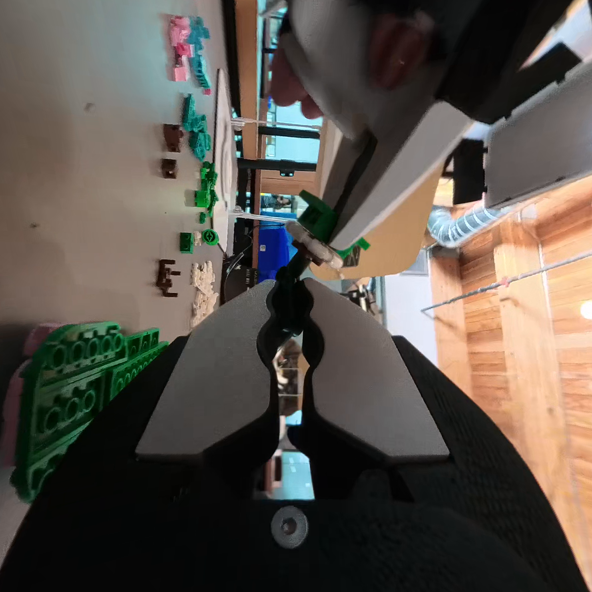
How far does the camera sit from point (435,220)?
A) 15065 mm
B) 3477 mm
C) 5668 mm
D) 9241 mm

B

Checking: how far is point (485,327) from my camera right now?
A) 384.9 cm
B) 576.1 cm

A

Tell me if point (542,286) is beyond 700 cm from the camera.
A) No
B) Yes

A

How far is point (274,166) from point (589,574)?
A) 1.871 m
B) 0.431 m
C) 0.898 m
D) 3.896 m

D

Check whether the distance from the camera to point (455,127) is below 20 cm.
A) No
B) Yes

B

